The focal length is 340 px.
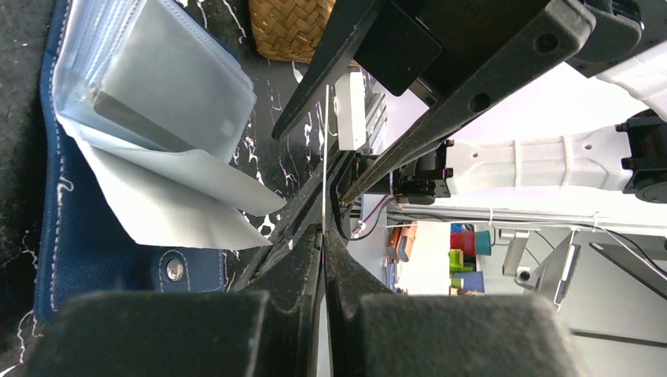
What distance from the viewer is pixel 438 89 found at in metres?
0.195

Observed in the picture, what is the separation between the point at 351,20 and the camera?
6.09 inches

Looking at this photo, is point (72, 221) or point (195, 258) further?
point (195, 258)

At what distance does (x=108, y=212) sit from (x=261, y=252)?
6.45 inches

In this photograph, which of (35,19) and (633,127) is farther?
(633,127)

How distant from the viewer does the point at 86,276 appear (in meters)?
0.128

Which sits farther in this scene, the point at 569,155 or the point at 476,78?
the point at 569,155

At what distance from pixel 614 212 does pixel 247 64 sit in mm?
812

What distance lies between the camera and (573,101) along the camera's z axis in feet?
2.110

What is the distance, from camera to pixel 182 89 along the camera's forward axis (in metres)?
0.156

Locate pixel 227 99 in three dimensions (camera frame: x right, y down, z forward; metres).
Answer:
(-0.055, -0.051, 0.188)

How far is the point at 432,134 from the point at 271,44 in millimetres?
154

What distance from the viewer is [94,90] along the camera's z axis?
0.126 m

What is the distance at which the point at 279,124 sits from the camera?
176 millimetres

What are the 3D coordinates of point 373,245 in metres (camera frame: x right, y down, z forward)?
(0.096, 0.112, 0.709)

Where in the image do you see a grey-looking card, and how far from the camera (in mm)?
(157, 94), 145 mm

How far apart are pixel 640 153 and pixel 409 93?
1.453 ft

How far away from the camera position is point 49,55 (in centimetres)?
12.8
